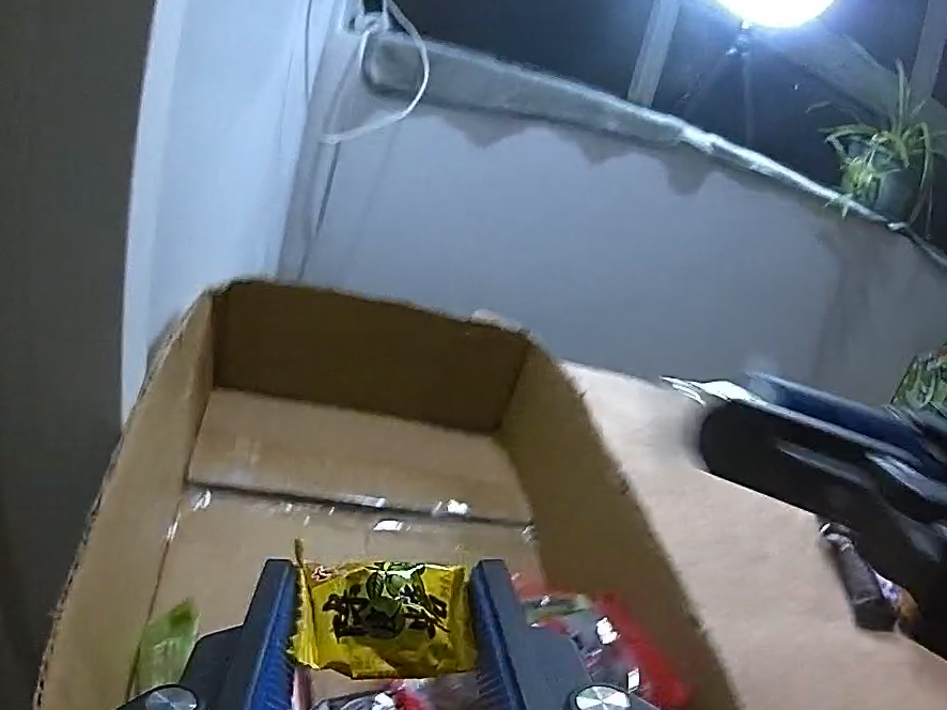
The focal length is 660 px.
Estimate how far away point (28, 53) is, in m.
0.130
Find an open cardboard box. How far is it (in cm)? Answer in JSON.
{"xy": [559, 437], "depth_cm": 28.4}
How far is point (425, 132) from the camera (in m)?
0.752
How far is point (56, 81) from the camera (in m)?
0.134
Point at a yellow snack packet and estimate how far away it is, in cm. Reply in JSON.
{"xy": [385, 616], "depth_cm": 11.7}
